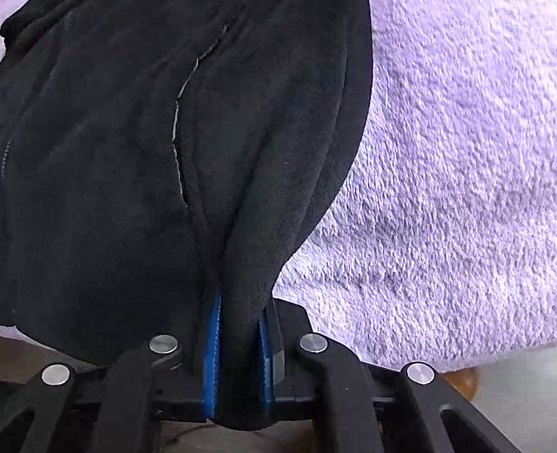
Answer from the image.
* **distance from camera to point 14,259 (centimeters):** 19.2
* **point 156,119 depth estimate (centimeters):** 17.5
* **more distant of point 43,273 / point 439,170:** point 43,273
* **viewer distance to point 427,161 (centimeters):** 12.4
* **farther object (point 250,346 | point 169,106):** point 169,106
